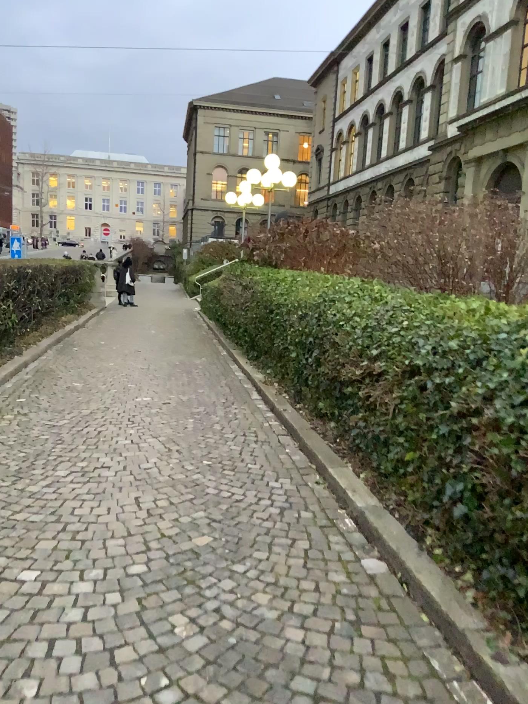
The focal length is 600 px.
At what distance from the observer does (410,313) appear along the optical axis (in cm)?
454

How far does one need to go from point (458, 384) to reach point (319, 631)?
1552 mm

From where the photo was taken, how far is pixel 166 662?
222 centimetres

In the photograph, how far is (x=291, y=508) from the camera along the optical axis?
146 inches

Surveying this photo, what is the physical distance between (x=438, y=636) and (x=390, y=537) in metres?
0.77

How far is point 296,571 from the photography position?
2.94 metres

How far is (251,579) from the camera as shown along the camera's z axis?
2.83 metres

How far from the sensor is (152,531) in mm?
3265

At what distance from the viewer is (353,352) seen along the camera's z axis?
196 inches

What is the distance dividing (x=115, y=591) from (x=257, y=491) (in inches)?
56.1

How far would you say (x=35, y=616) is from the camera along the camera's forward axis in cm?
246

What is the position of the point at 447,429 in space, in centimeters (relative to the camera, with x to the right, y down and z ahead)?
(99, 42, 325)

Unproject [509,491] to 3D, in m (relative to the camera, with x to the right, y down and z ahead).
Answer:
(1.06, 0.60, 2.60)

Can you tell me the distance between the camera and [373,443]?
13.8 ft

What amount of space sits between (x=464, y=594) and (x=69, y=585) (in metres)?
1.76

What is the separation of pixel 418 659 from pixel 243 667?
26.6 inches

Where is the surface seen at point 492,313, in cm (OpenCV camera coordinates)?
(144, -24, 377)

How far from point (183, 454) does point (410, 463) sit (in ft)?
5.93
